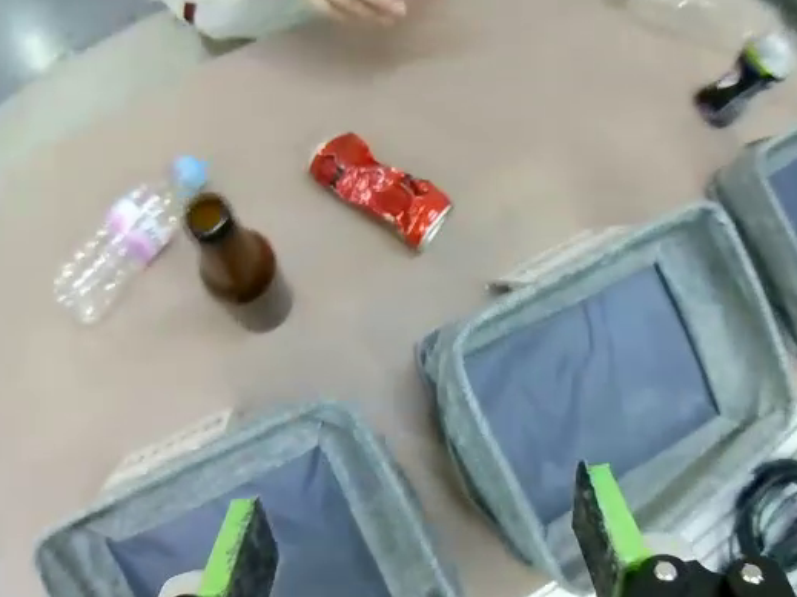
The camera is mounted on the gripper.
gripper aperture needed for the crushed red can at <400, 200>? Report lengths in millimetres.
44 mm

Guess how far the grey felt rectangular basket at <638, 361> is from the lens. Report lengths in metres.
0.480 m

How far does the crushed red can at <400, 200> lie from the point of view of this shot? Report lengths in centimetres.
44.8 cm

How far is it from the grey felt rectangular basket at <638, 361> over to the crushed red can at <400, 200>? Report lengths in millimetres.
259 mm

